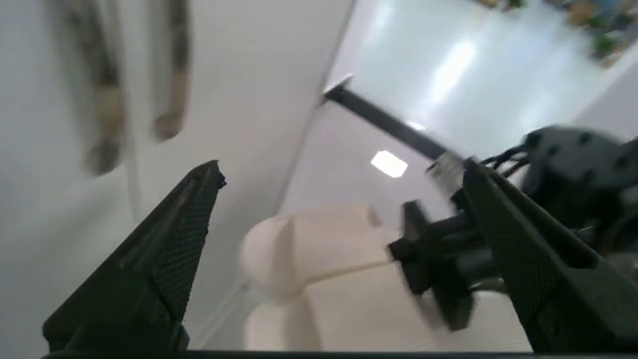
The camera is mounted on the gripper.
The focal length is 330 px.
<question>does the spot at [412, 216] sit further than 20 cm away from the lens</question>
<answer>yes</answer>
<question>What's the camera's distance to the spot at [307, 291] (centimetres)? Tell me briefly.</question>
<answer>25.9 cm from the camera.</answer>
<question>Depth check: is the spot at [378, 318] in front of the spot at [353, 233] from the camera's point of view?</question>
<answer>yes</answer>
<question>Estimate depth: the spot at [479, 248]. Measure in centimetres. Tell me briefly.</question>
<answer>Roughly 25.3 cm.</answer>
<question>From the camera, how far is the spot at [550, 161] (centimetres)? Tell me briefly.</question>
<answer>Roughly 24.5 cm from the viewpoint.</answer>
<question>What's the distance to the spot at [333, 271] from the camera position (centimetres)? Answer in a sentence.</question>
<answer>The spot at [333, 271] sits about 26.6 cm away.</answer>
